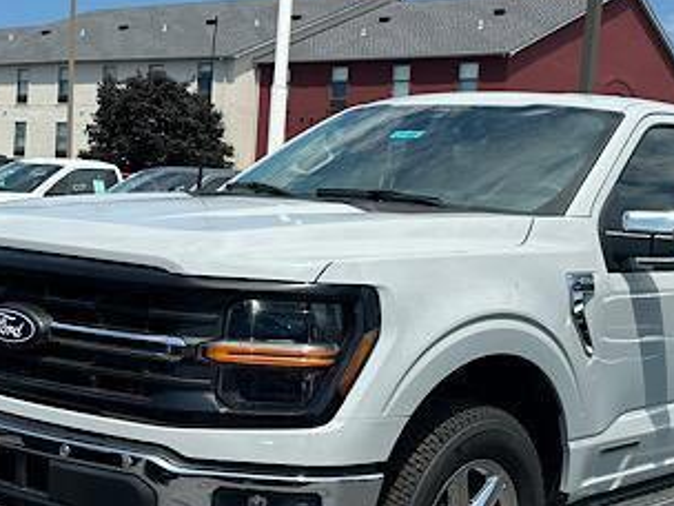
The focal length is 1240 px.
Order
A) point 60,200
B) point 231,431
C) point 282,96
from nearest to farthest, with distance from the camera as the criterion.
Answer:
point 231,431
point 60,200
point 282,96

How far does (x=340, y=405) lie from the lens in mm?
3418

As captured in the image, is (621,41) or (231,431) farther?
(621,41)

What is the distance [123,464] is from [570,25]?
50.9m

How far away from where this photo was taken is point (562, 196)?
4.47 m

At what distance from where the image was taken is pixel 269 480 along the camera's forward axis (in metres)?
3.37

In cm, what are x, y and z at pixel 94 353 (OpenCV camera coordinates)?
(-70, 29, 362)

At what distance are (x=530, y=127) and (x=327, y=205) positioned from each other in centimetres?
96

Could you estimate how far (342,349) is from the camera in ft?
11.3

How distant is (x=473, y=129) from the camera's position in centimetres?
503

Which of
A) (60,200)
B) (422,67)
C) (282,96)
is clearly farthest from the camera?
(422,67)

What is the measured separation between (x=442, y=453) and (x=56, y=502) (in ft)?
3.68

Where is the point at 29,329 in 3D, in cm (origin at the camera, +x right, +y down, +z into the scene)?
(-90, 23, 375)

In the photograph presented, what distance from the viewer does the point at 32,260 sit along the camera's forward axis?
3786 mm

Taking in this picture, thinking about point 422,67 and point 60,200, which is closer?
point 60,200

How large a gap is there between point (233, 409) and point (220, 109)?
195 ft

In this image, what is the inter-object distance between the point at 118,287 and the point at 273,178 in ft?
5.89

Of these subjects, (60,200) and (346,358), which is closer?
(346,358)

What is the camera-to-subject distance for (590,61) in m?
13.0

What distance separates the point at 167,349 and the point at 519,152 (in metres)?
1.90

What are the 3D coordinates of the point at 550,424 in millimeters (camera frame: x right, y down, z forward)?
(745, 598, 4245)

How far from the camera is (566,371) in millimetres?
4152

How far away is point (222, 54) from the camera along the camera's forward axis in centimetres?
6244
